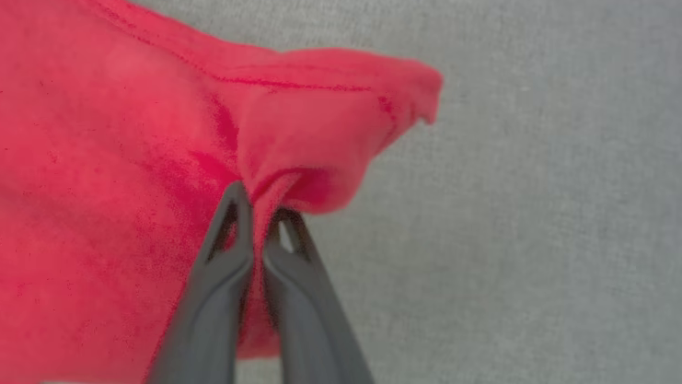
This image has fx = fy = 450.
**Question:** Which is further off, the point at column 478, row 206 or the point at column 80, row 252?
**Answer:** the point at column 478, row 206

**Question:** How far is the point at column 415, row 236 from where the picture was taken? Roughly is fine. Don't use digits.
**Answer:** twenty-two centimetres

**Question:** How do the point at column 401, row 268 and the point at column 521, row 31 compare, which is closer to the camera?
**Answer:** the point at column 401, row 268

